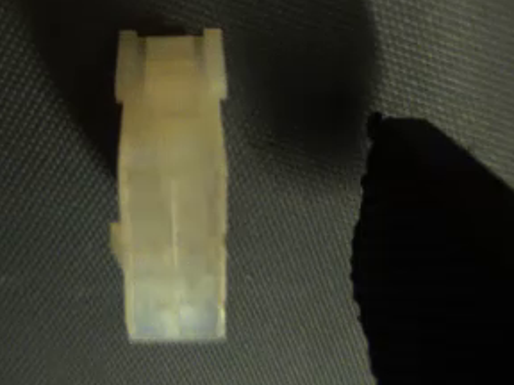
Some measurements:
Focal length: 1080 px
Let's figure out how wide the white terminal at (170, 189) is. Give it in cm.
1.2 centimeters
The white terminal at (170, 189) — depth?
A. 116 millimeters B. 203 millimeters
A.
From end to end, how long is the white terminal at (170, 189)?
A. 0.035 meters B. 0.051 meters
A.
